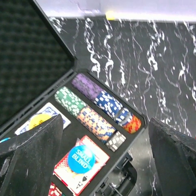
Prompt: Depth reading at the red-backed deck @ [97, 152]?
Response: It's roughly 339 mm from the lens.

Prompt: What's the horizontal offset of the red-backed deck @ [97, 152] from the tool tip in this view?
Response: About 15 mm left, I think.

